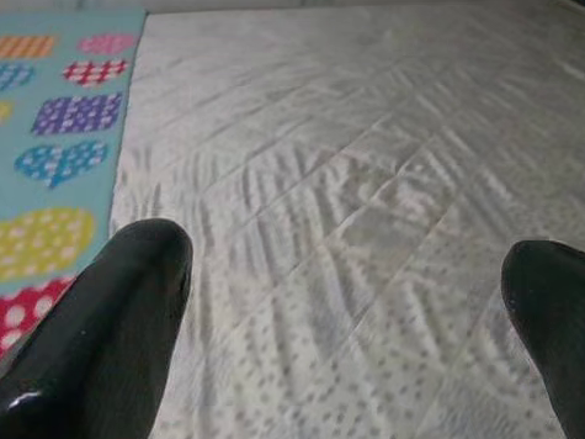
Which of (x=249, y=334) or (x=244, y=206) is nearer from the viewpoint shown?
(x=249, y=334)

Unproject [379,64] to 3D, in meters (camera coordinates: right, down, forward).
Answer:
(0.182, -0.321, 1.038)

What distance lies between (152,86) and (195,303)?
569mm

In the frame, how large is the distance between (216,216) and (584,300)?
1.899ft

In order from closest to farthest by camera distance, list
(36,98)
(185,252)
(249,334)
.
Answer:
(185,252)
(249,334)
(36,98)

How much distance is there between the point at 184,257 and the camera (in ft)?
0.327

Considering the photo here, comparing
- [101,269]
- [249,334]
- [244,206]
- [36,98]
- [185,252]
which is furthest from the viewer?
[36,98]

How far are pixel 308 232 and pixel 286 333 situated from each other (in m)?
0.154

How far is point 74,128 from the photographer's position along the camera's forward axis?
0.816 metres

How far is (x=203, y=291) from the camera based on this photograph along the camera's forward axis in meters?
0.534

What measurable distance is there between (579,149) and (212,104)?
24.03 inches

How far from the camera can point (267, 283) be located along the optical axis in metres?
0.542

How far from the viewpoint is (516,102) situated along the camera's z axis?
0.900 meters

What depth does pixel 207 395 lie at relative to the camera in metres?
0.436

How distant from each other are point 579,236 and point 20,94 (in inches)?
36.34

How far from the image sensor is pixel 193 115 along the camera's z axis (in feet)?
2.804

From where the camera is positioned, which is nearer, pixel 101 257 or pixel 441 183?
pixel 101 257

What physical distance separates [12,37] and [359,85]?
0.768 m

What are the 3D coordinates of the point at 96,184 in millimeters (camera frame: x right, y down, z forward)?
(-266, -47, 694)

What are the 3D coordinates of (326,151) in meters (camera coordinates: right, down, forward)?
(0.052, -0.102, 0.758)

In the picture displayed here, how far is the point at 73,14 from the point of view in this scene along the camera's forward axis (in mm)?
1252

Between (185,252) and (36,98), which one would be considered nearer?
(185,252)

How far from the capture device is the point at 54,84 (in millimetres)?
946
